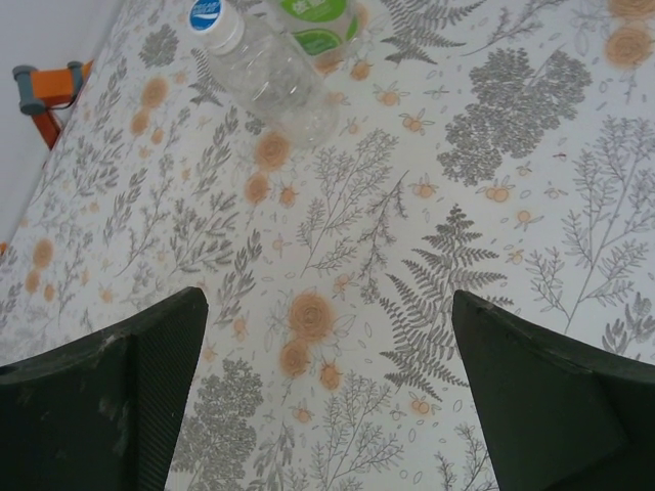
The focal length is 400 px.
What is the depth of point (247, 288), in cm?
40.3
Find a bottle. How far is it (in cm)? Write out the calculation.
Location: (271, 81)
Opposite edges: (235, 97), (289, 42)
Span in pixels = √((289 - 235)² + (97 - 42)²) = 77 px
Real span ≈ 5.8 cm
Distance from the camera = focal length · real span / span in pixels = 400 · 5.8 / 77 = 30.1 cm
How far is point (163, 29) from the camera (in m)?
0.497
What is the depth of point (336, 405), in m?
0.353
